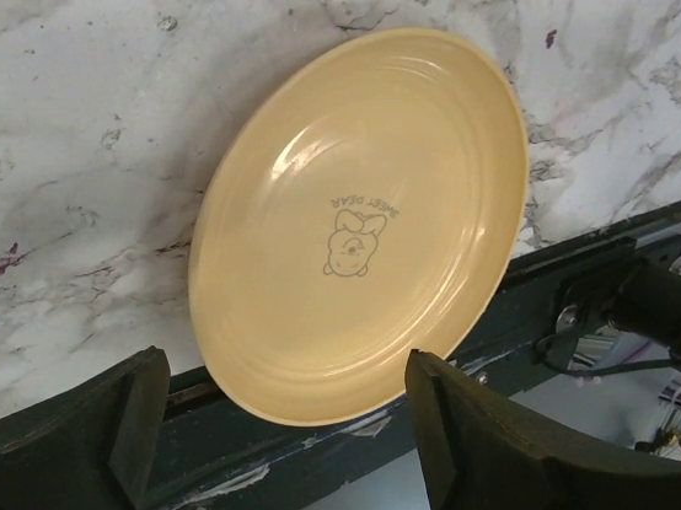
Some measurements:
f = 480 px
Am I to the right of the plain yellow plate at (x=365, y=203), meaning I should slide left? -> no
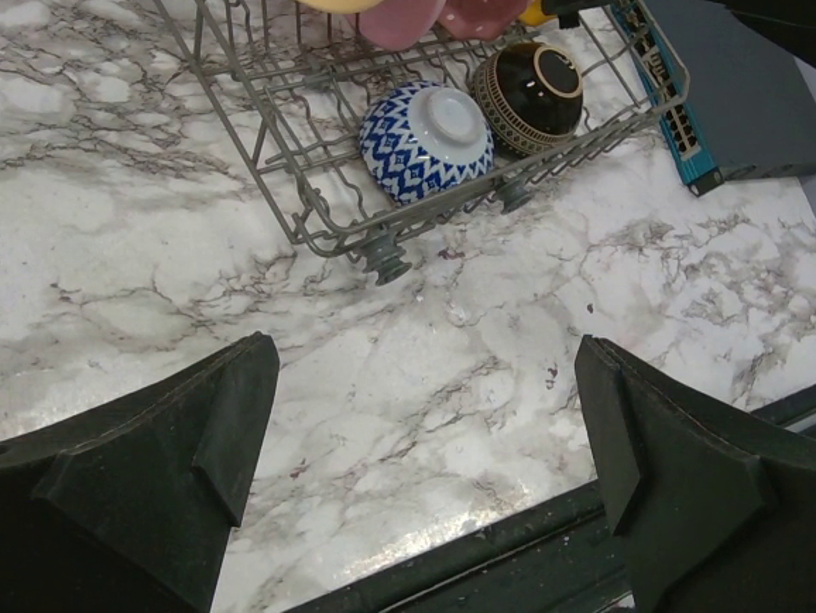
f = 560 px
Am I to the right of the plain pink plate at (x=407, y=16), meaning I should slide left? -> yes
